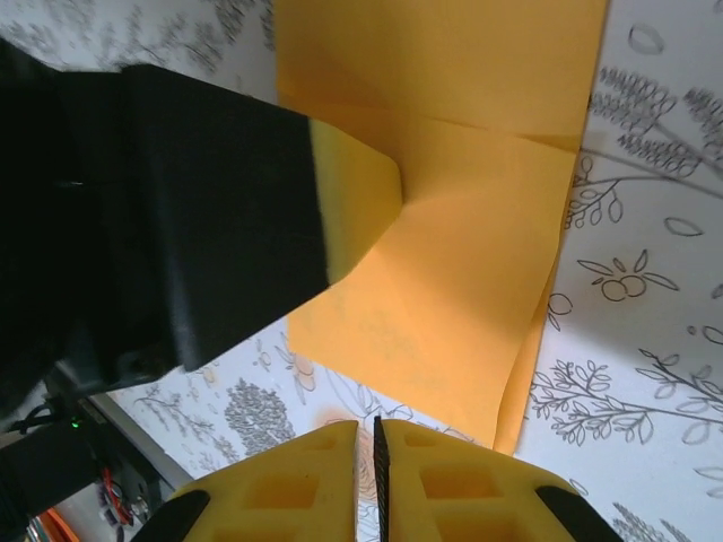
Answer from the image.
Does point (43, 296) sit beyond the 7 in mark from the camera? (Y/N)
N

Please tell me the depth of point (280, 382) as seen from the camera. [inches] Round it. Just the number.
8

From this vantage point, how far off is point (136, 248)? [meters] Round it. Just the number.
0.09

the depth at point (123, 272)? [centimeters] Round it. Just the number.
9

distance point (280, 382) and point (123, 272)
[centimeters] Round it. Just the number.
12

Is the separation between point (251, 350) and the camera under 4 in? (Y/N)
N

